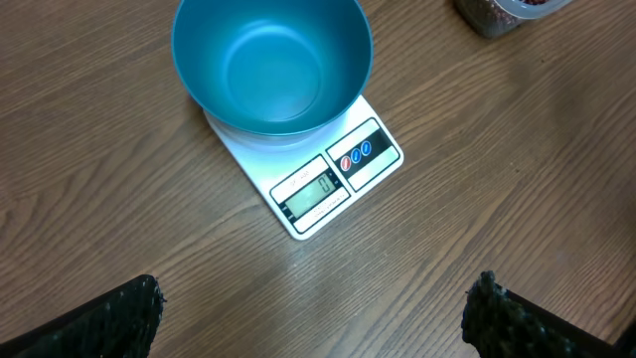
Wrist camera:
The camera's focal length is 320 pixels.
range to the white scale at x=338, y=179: 34cm
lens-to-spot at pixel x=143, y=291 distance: 9cm
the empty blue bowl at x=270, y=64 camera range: 33cm
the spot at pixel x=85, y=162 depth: 32cm
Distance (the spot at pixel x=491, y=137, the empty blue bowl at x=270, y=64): 28cm
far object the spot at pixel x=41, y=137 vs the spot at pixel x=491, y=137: The spot at pixel x=491, y=137
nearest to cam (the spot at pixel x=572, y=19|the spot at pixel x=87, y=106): The spot at pixel x=87, y=106
